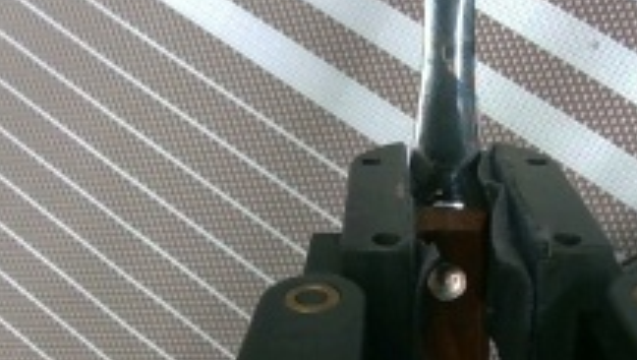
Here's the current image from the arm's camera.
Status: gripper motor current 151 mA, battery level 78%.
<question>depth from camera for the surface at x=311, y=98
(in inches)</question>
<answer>about 7.5 inches</answer>
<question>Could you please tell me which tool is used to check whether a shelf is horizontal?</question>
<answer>A spirit level</answer>
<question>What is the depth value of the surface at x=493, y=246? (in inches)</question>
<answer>about 3.5 inches</answer>
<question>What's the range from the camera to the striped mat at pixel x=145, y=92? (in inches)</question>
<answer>about 8.2 inches</answer>
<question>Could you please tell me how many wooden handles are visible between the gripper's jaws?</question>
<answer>There is one wooden handle between the jaws.</answer>
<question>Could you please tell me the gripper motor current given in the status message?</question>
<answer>151 mA</answer>
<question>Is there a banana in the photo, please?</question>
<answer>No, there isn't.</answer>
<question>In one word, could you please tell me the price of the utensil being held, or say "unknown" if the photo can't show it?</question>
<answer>Unknown</answer>
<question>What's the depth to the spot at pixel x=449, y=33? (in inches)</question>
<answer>about 4.0 inches</answer>
